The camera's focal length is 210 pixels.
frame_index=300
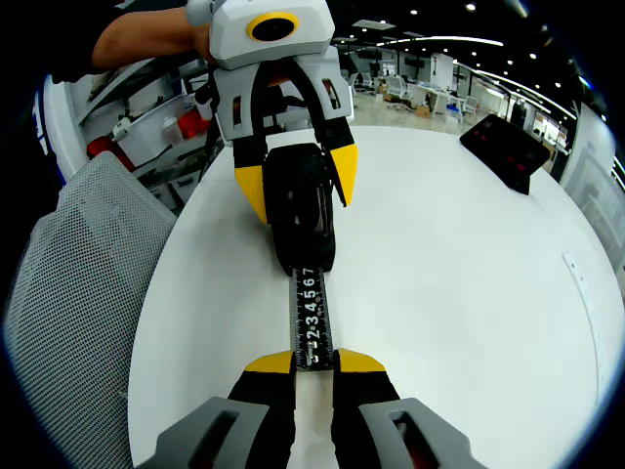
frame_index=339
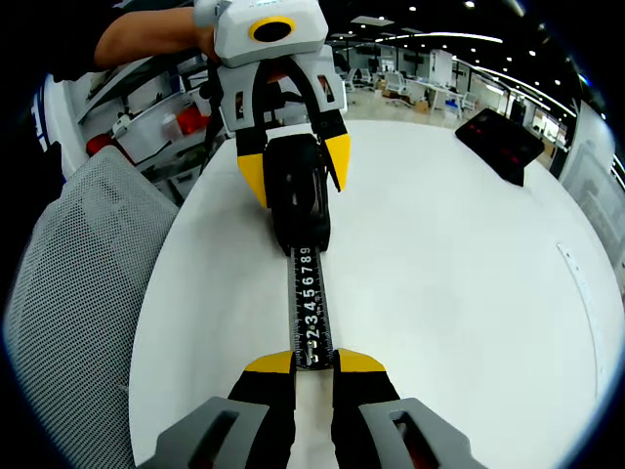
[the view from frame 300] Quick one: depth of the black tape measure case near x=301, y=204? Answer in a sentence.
Looking through the camera, the black tape measure case near x=301, y=204 is about 133 mm away.

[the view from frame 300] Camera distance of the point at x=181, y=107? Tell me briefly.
The depth of the point at x=181, y=107 is 827 mm.

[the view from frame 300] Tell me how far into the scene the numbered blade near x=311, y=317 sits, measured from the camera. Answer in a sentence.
The distance from the camera to the numbered blade near x=311, y=317 is 132 mm.

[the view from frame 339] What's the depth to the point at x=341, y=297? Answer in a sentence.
Seen from the camera, the point at x=341, y=297 lies at a depth of 154 mm.

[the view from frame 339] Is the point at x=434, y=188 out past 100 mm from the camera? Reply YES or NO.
YES

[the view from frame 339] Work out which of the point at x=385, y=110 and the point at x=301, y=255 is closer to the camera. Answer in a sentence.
The point at x=385, y=110 and the point at x=301, y=255 differ in depth, and the closer of them is the point at x=301, y=255.

